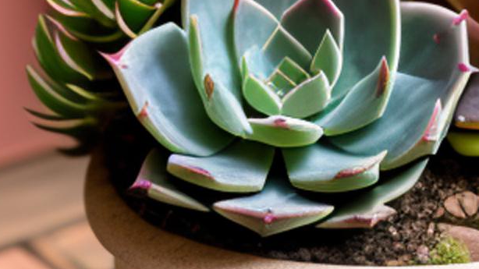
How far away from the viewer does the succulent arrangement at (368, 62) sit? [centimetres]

Maybe 51.3 cm.

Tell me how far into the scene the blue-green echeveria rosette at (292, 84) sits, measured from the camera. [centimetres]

I'd estimate 51.6 cm.

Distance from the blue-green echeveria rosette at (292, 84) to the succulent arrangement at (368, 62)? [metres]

Roughly 0.025 m in a straight line.

